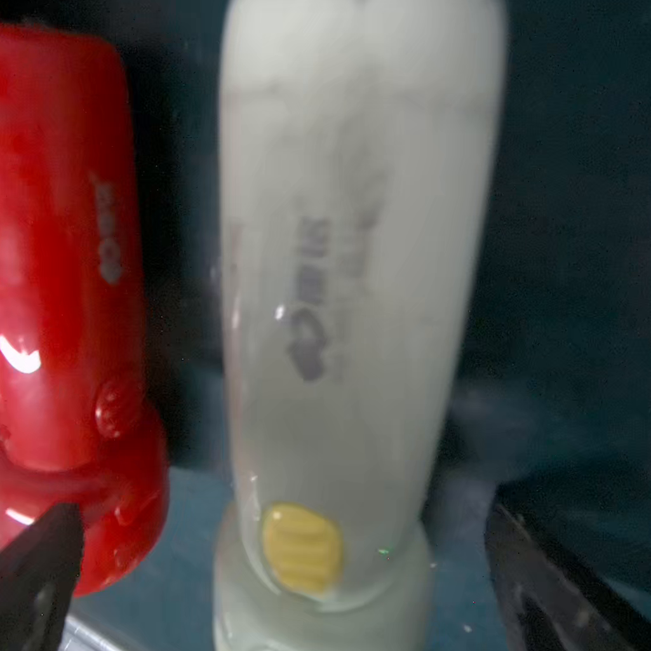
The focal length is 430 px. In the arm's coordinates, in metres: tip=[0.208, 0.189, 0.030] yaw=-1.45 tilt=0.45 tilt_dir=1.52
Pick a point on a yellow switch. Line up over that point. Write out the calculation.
Yellow switch: at (302, 539)
Where the gripper would land: (280, 526)
Gap right in the picture ≈ 0.010 m
Gap up in the picture ≈ 0.015 m (as if seen from straight overhead; perspective puts the point's pixel below the landing spot)
Picture right, in the arm's axes = (cos(yaw), sin(yaw)) = (cos(-1.45), sin(-1.45)) = (0.121, -0.993)
Picture up, in the arm's axes = (-sin(yaw), cos(yaw)) = (0.993, 0.121)
Move = gap right × picture right + gap up × picture up = 0.010 × (0.121, -0.993) + 0.015 × (0.993, 0.121) = (0.016, -0.008) m
Goal = tip + move = (0.208, 0.189) + (0.016, -0.008) = (0.224, 0.181) m
Distance to move = √(0.016² + (-0.008)²) = 0.018 m
Lined up already (within 0.02 m)? 0.018 < 0.02, so yes
